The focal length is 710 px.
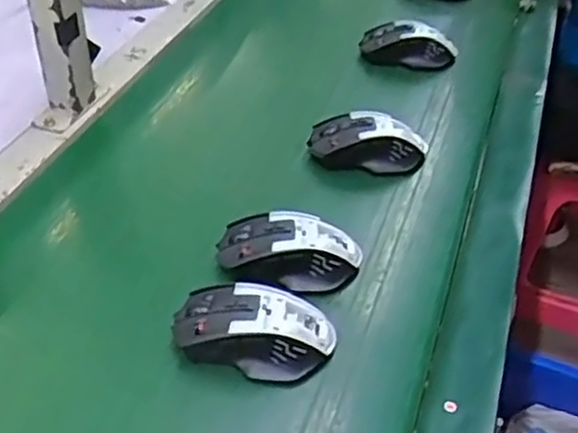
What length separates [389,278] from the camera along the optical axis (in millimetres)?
587

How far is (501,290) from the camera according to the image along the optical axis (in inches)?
23.19

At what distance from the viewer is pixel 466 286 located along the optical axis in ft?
1.930

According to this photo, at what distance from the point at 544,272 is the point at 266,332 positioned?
129.7cm

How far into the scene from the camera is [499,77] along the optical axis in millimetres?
875

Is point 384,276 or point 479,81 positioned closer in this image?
point 384,276

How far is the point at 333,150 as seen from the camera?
689 millimetres

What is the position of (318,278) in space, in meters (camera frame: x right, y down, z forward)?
(0.023, 0.050, 0.570)

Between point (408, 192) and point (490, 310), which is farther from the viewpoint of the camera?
point (408, 192)

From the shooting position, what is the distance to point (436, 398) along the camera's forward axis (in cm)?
49.9

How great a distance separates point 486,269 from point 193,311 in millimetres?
254

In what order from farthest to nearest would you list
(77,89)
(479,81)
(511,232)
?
(479,81) → (77,89) → (511,232)

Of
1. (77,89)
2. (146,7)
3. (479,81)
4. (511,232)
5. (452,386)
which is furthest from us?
(146,7)

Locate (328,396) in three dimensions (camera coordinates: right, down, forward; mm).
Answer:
(27, 127, 500)

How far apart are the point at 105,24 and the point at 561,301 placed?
36.82 inches

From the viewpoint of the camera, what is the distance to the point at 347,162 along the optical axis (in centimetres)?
69.5

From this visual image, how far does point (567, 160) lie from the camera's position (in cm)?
118.0

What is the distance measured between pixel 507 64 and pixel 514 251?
347mm

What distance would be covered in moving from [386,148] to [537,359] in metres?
0.585

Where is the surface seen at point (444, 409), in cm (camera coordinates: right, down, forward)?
(10.7, 13.3, 49.1)

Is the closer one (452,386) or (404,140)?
(452,386)

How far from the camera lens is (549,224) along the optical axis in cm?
133.0

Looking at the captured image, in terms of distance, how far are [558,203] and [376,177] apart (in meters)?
0.679
